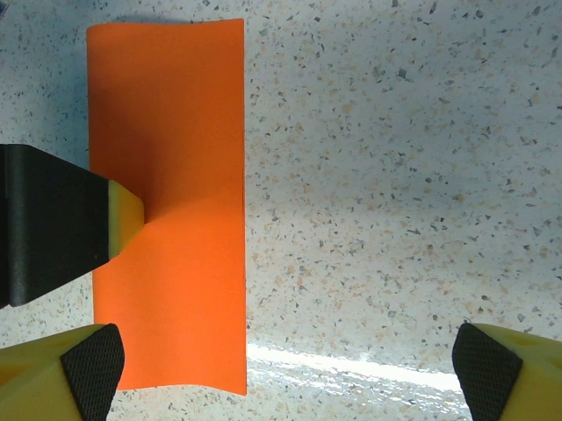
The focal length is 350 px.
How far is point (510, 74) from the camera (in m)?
0.13
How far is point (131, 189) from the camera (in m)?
0.21
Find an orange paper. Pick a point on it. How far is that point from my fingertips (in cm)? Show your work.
Where the fingertips would meet: at (287, 341), depth ≈ 9.3 cm
Orange paper: at (167, 82), depth ≈ 19.3 cm
Forward = object depth - fingertip depth = 19.3 - 9.3 = 10.0 cm
Right of the fingertips ≈ -6.6 cm
Down from the fingertips ≈ -10.9 cm
Distance = sqrt(forward^2 + right^2 + down^2) = sqrt(10.0^2 + (-6.6)^2 + (-10.9)^2) = 16.2 cm
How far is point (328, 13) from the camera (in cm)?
15.8
